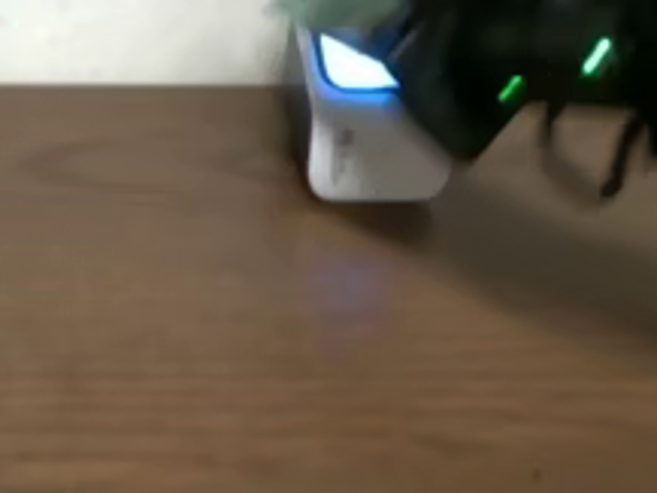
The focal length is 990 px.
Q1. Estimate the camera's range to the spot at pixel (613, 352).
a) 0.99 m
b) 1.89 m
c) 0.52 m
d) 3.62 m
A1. c) 0.52 m

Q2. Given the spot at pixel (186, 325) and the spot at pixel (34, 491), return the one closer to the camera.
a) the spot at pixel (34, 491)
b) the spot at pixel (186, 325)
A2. a) the spot at pixel (34, 491)

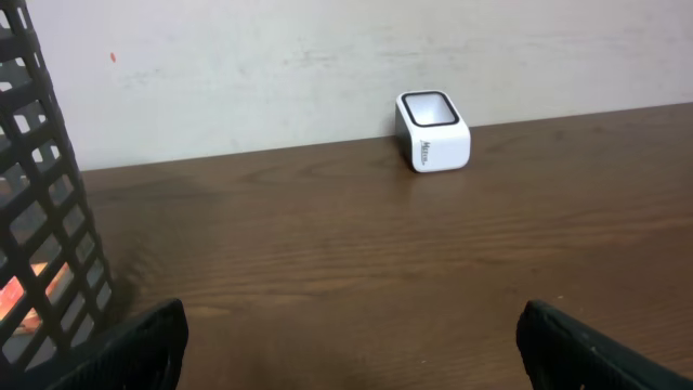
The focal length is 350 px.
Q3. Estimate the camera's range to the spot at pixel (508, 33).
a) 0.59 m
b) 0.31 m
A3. a) 0.59 m

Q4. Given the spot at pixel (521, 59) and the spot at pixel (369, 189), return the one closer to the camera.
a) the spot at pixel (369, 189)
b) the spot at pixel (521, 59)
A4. a) the spot at pixel (369, 189)

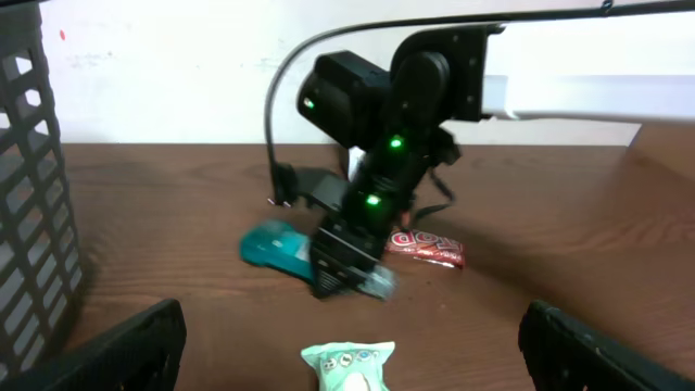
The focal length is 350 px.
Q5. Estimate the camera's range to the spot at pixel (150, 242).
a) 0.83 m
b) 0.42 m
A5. b) 0.42 m

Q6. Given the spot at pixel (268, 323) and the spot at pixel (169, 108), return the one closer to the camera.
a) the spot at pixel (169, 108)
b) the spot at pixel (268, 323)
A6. b) the spot at pixel (268, 323)

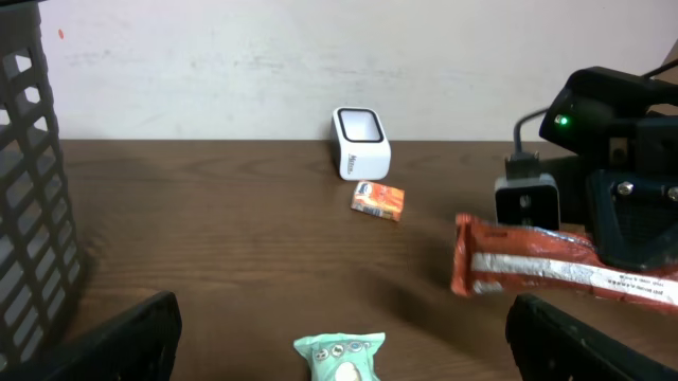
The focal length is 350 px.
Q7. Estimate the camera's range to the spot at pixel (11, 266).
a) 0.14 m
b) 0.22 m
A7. b) 0.22 m

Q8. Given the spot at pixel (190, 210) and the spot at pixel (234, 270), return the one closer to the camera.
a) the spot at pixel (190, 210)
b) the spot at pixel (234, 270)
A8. b) the spot at pixel (234, 270)

